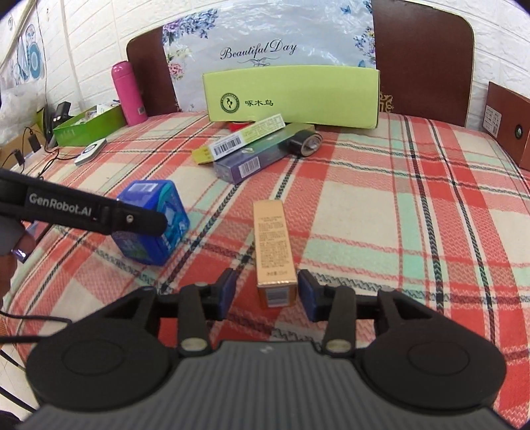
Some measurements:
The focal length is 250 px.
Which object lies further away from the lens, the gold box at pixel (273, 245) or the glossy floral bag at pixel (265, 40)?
The glossy floral bag is the more distant one.
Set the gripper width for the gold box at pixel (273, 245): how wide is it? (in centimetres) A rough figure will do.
roughly 2 centimetres
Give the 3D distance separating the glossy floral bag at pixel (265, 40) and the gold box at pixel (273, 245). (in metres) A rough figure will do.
Somewhere around 0.46 metres.
